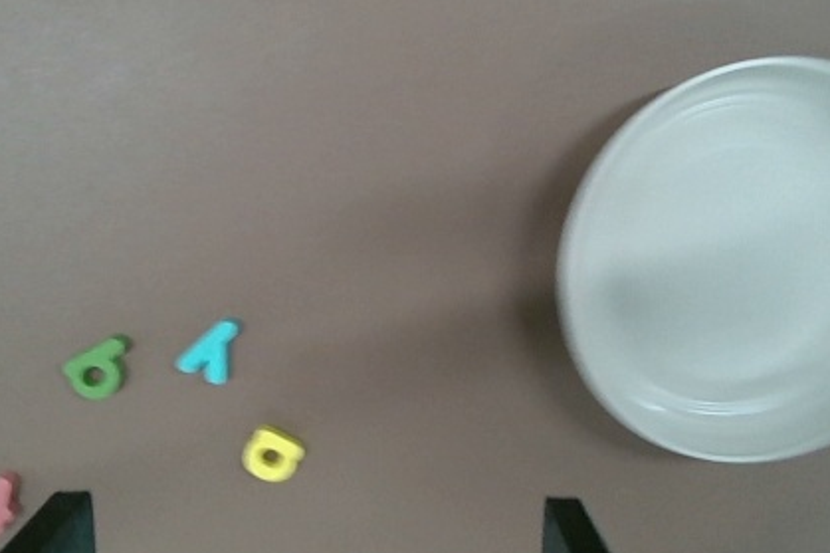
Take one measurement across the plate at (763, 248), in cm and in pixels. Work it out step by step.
Physical size ≈ 19.9 cm
Opposite edges: (761, 60), (761, 460)
Size in pixels = 460 - 60 = 400 px
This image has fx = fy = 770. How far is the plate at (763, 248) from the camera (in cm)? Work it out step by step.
Depth = focal length · physical size / size in pixels = 770 · 19.9 / 400 = 38.3 cm
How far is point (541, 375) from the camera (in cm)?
39.6
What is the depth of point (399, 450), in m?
0.400
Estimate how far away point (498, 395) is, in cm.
39.7
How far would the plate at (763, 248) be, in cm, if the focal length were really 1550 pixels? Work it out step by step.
Depth = focal length · physical size / size in pixels = 1550 · 19.9 / 400 = 77.1 cm
